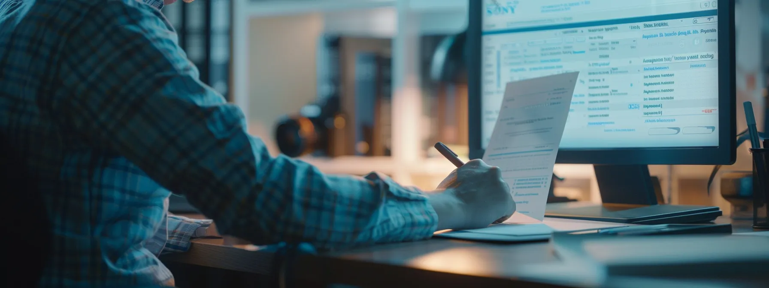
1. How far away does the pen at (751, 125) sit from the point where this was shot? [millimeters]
Approximately 1508 millimeters.
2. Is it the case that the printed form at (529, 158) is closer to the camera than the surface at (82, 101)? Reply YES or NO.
NO
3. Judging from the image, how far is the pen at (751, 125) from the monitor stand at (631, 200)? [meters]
I get 0.247 meters.
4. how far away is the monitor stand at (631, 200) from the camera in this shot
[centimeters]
165.1 centimeters.
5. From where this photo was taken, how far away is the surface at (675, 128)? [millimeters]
1559 millimeters.
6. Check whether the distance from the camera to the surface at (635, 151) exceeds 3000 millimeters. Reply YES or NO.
NO
